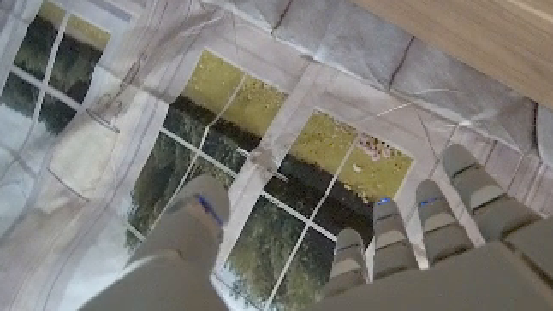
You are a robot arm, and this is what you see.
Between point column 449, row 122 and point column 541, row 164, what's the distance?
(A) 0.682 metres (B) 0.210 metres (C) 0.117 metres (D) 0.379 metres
C
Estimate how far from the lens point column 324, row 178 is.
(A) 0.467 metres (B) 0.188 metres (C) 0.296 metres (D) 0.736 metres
A
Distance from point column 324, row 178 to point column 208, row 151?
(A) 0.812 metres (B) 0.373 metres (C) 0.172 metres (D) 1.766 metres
C
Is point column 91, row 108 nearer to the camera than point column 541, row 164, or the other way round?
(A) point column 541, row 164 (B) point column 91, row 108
A
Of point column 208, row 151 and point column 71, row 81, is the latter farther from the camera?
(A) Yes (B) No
A
